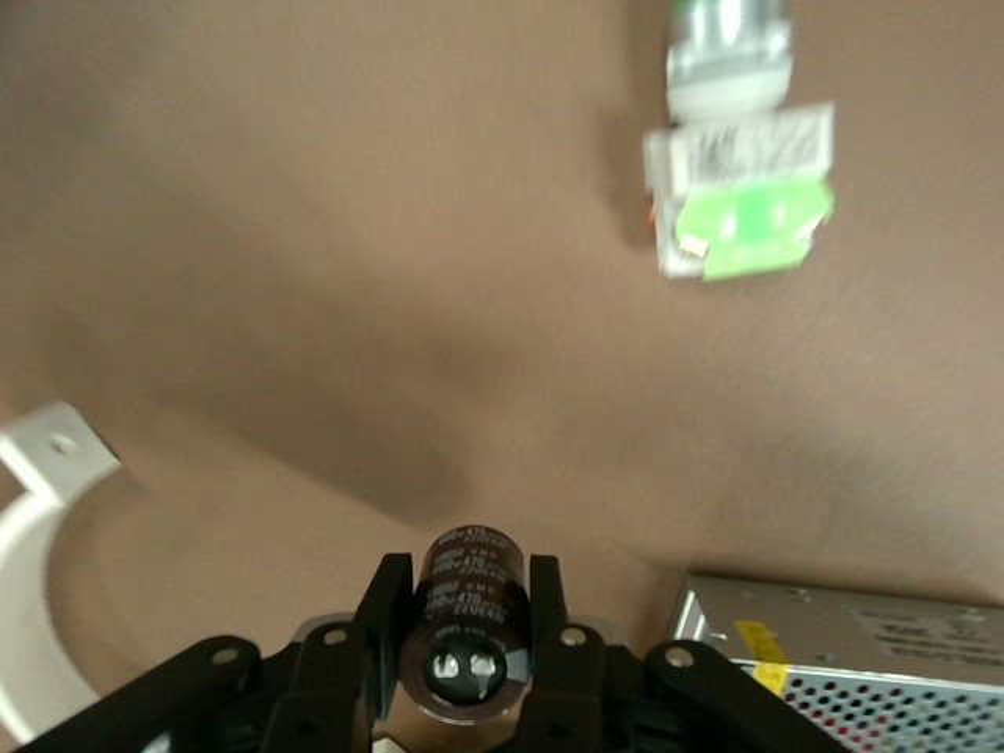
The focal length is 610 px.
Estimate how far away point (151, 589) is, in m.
0.21
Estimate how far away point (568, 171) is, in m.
0.17
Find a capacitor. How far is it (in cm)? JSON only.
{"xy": [465, 651], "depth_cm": 12.5}
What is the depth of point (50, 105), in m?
0.16
